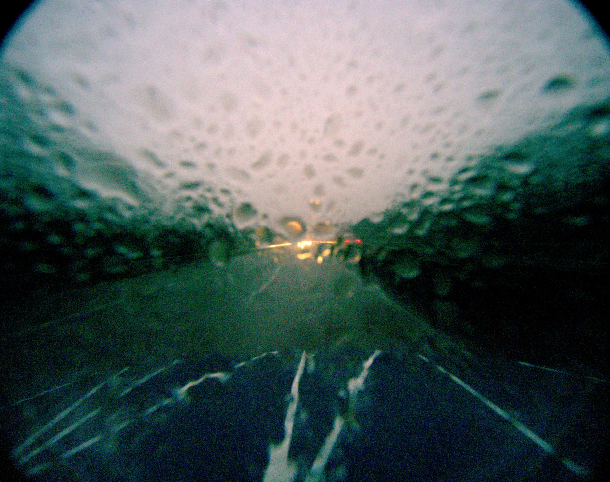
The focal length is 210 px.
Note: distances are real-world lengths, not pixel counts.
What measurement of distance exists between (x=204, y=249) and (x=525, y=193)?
168 feet

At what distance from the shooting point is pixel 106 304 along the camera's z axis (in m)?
6.41

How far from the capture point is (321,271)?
34.9 feet

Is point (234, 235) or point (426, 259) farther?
point (234, 235)

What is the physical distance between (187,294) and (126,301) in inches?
65.6

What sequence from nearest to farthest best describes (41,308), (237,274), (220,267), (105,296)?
(41,308) < (105,296) < (237,274) < (220,267)

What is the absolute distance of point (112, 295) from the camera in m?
7.53

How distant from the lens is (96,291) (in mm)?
8412

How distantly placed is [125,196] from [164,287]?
58.6 metres

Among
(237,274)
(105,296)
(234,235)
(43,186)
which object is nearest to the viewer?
(105,296)

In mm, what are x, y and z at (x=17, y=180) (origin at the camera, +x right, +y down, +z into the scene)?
(-31334, -6790, 23206)

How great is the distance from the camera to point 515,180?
41511 millimetres

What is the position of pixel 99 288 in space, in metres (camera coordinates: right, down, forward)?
(-8.68, 1.88, 9.02)

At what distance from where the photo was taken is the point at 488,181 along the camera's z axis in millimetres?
38773

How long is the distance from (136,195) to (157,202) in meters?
3.53

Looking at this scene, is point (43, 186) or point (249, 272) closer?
point (249, 272)

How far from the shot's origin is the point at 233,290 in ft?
25.3

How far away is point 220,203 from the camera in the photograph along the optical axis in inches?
2360

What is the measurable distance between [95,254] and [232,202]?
42.5m

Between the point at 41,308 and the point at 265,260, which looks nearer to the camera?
the point at 41,308

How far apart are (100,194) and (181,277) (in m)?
40.5

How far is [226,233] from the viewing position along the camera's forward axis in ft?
172

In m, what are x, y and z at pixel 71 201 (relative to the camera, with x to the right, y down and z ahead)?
(-27.12, -4.85, 24.80)
